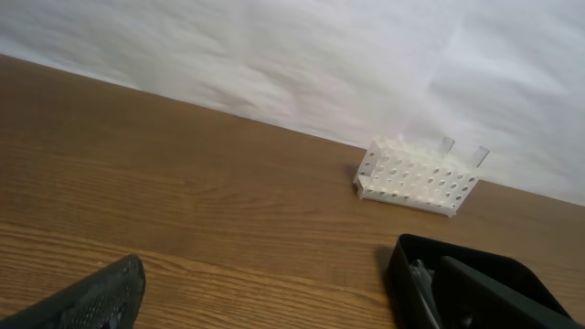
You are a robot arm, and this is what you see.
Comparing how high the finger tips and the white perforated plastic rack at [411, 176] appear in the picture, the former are lower.
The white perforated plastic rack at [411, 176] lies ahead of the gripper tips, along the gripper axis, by 35 cm.
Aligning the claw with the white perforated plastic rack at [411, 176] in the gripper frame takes 18 cm to the right and 15 cm down.
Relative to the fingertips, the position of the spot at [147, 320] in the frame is lower.
